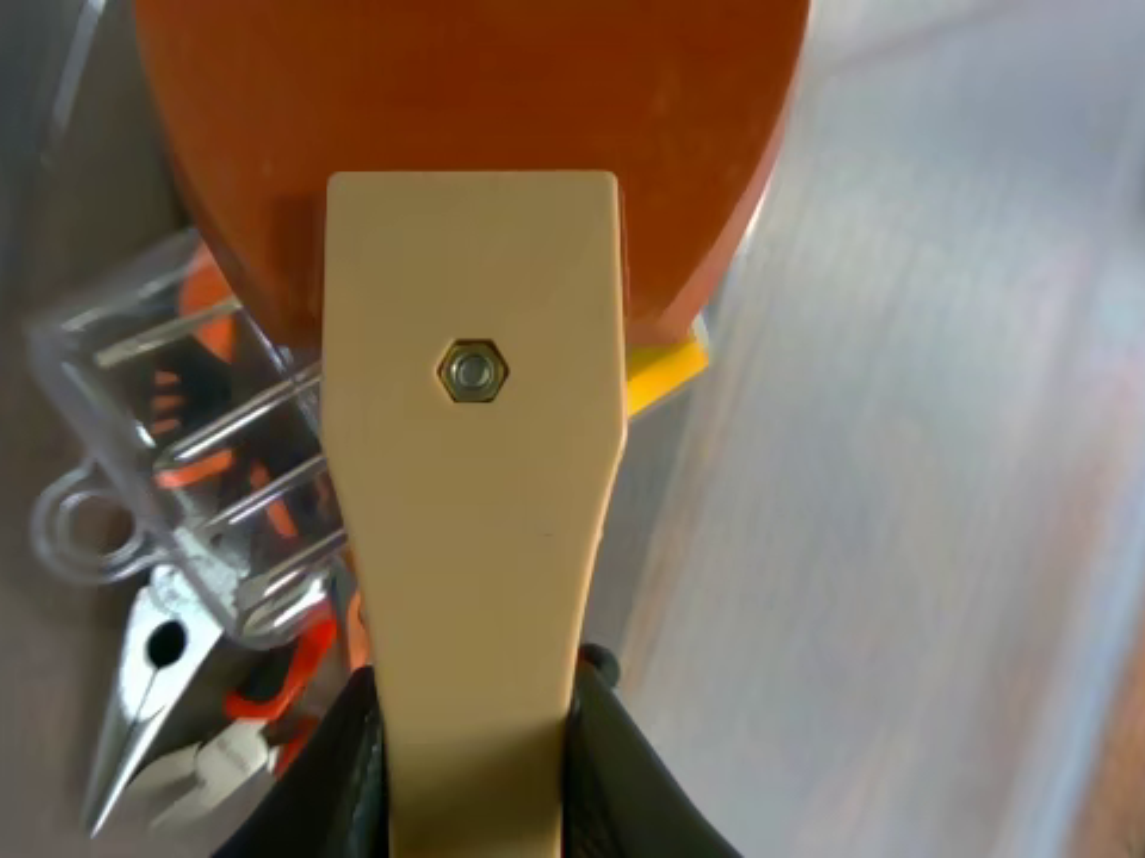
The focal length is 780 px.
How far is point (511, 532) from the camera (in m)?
0.08
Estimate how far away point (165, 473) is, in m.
0.16
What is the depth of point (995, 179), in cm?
22.5
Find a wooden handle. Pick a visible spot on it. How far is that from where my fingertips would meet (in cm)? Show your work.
Where the fingertips would meet: at (473, 705), depth ≈ 9.5 cm
Wooden handle: at (471, 253), depth ≈ 7.8 cm
Ahead = object depth - fingertip depth = 7.8 - 9.5 = -1.7 cm
Right of the fingertips ≈ 0.0 cm
Down from the fingertips ≈ -5.2 cm
Straight-line distance = sqrt(ahead^2 + right^2 + down^2) = sqrt((-1.7)^2 + 0.0^2 + (-5.2)^2) = 5.5 cm
